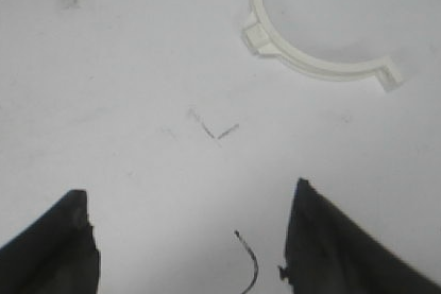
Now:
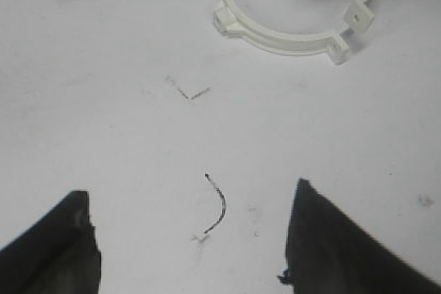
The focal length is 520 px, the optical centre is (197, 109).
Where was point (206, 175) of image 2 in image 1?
[236, 233]
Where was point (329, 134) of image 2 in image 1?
[374, 181]
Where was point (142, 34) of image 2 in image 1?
[159, 53]
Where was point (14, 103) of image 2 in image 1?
[19, 147]
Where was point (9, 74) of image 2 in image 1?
[9, 110]
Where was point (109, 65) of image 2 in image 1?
[123, 95]
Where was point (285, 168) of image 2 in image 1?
hidden
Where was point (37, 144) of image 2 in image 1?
[49, 198]
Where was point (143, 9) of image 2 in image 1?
[159, 18]
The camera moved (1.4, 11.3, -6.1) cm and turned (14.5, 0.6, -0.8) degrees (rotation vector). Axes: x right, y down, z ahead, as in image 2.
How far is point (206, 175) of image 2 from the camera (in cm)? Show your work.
Match in image 1: (236, 233)
Lens distortion: small
Without the rotation = (236, 233) rotated by (-14.5, -0.6, 0.8) degrees = (231, 385)
Shift in y = 385 − 175 = 210 px
Pixels from centre = 385 − 109 = 276 px
Depth = (focal length × move down − pixels from centre × move ahead) ÷ shift = (520 × 11.3 − 276 × (-6.1)) ÷ 210 = (5876 − (-1683.6)) ÷ 210 = 7559.6 ÷ 210 = 36.0 cm
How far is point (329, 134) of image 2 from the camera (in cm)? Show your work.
Match in image 1: (374, 181)
Lens distortion: small
Without the rotation = (374, 181) rotated by (-14.5, -0.6, 0.8) degrees = (378, 325)
Shift in y = 325 − 134 = 191 px
Pixels from centre = 325 − 109 = 216 px
Depth = (focal length × move down − pixels from centre × move ahead) ÷ shift = (520 × 11.3 − 216 × (-6.1)) ÷ 191 = (5876 − (-1317.6)) ÷ 191 = 7193.6 ÷ 191 = 37.7 cm
